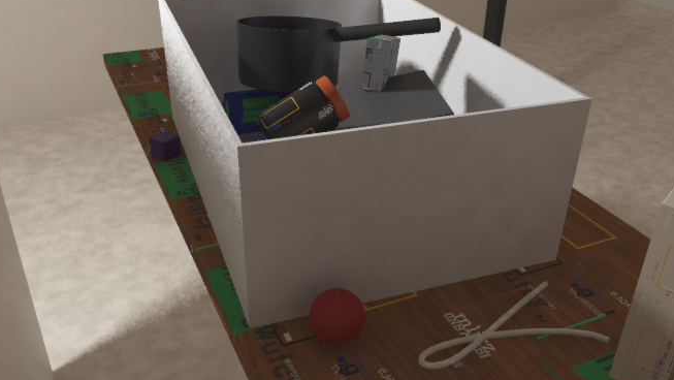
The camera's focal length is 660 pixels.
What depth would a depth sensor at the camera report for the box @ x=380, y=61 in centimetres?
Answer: 89.4 centimeters
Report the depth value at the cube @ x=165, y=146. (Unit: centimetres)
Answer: 105.3 centimeters
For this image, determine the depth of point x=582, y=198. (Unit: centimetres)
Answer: 98.2 centimeters
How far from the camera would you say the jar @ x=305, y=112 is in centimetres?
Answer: 78.0 centimeters
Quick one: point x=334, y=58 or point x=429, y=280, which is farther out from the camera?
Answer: point x=334, y=58
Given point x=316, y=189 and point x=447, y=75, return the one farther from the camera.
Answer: point x=447, y=75
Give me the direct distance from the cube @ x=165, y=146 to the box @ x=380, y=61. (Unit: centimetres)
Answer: 38.0 centimeters
